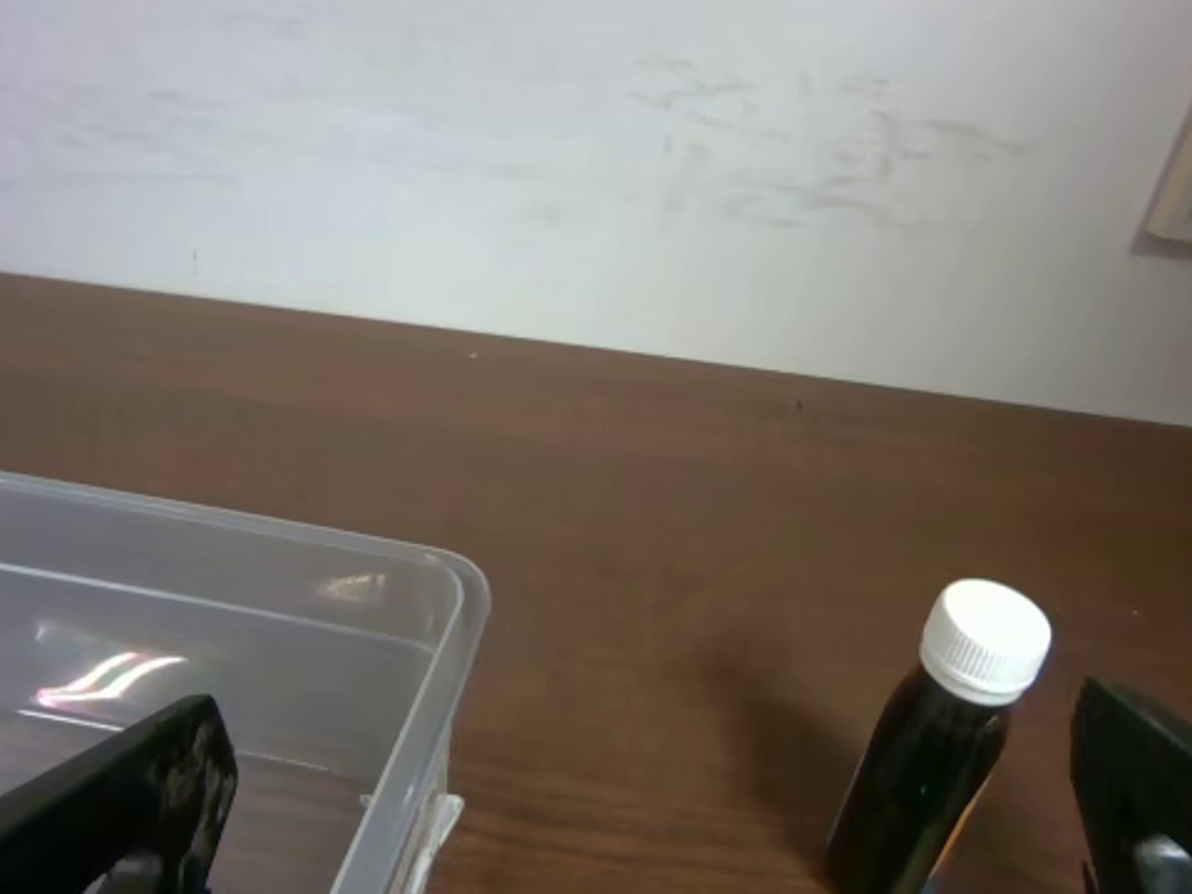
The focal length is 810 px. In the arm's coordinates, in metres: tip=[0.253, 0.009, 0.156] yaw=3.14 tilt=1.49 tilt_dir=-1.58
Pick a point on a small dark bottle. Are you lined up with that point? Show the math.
Small dark bottle: at (937, 741)
Where the gripper would land, going straight down: below the image
Offset right in the image ≈ 0.098 m
Offset up in the image ≈ 0.086 m
Image right, in the arm's axes = (cos(yaw), sin(yaw)) = (cos(3.14), sin(3.14)) = (-1.000, 0.002)
Image up, in the arm's axes = (-sin(yaw), cos(yaw)) = (-0.002, -1.000)
Move = offset right * image right + offset up * image up = 0.098 * (-1.000, 0.002) + 0.086 * (-0.002, -1.000) = (-0.098, -0.086) m
Goal = tip + move = (0.253, 0.009) + (-0.098, -0.086) = (0.155, -0.077) m
Distance to move = sqrt((-0.098)^2 + (-0.086)^2) = 0.130 m
Lined up (within 0.02 m)? 0.130 >= 0.02, so no
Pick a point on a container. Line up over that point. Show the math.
Container: at (48, 604)
Where the gripper would land, going straight down: below the image
Offset right in the image ≈ -0.174 m
Offset up in the image ≈ 0.136 m
Image right, in the arm's axes = (cos(yaw), sin(yaw)) = (cos(3.14), sin(3.14)) = (-1.000, 0.002)
Image up, in the arm's axes = (-sin(yaw), cos(yaw)) = (-0.002, -1.000)
Move = offset right * image right + offset up * image up = -0.174 * (-1.000, 0.002) + 0.136 * (-0.002, -1.000) = (0.174, -0.136) m
Goal = tip + move = (0.253, 0.009) + (0.174, -0.136) = (0.427, -0.127) m
Distance to move = sqrt(0.174^2 + (-0.136)^2) = 0.221 m
Lined up to begin with (within 0.02 m)? 0.221 >= 0.02, so no
